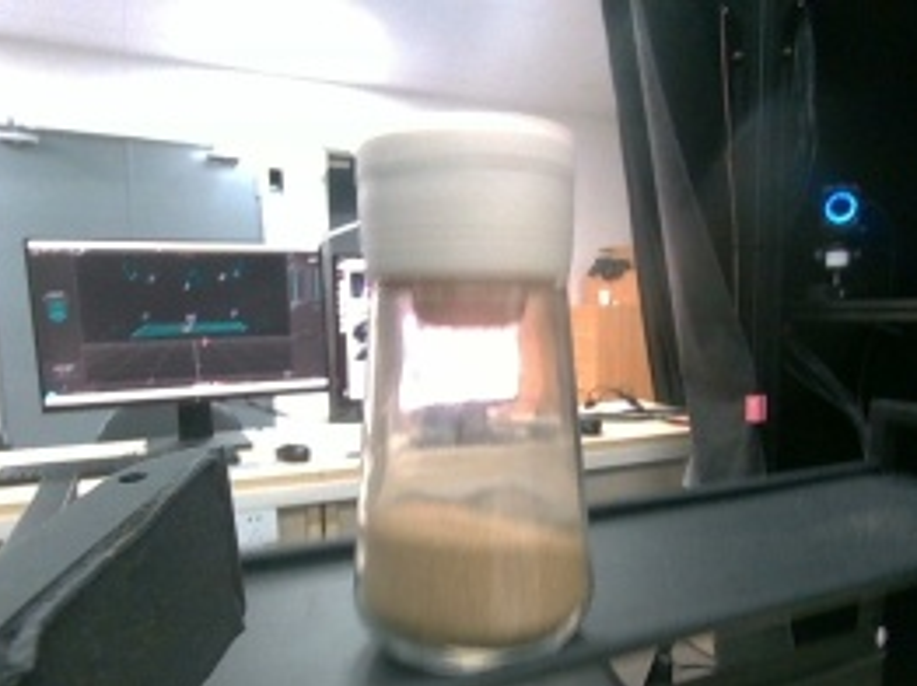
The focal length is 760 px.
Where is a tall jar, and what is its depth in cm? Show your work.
Pixel: (467, 400)
Opposite edges: (472, 117), (472, 673)
Size in pixels = 673 − 117 = 556 px
Physical size ≈ 14.2 cm
Distance from the camera = focal length × physical size / size in pixels = 760 × 14.2 / 556 = 19.4 cm
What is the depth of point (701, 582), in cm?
26.3
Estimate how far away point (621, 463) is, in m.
1.780
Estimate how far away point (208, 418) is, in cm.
178.6
